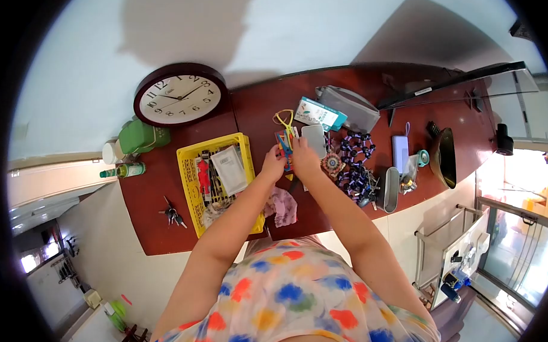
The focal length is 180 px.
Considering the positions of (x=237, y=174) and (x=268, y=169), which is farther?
(x=237, y=174)

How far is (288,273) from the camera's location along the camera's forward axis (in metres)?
0.274

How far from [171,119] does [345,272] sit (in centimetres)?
64.9

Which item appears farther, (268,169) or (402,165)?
(402,165)

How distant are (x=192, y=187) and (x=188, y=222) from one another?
177mm

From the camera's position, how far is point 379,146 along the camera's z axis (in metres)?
0.595

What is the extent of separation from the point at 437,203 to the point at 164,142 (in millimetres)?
2305

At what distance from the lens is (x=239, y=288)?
0.779 feet

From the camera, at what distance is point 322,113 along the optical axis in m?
0.531

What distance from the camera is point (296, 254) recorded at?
34.2 cm

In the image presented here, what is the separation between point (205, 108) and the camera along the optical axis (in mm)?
567

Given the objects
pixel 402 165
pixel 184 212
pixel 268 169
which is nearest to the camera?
pixel 268 169

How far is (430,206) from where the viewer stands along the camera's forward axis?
129.5 cm

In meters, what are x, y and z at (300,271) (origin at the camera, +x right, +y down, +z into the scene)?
(0.043, 0.170, 0.275)

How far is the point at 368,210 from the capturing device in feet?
2.016

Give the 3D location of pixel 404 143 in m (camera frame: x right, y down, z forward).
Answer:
(0.490, -0.112, 0.563)

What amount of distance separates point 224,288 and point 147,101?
506 millimetres

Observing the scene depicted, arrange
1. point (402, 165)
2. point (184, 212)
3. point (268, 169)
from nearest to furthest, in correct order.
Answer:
point (268, 169), point (402, 165), point (184, 212)

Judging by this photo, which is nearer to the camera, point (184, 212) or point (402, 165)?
point (402, 165)

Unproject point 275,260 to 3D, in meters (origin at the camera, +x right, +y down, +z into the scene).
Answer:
(0.001, 0.167, 0.316)

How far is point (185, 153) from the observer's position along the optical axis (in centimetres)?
52.5

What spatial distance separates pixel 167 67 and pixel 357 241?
0.577 m

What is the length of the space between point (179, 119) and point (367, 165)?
68.6 cm
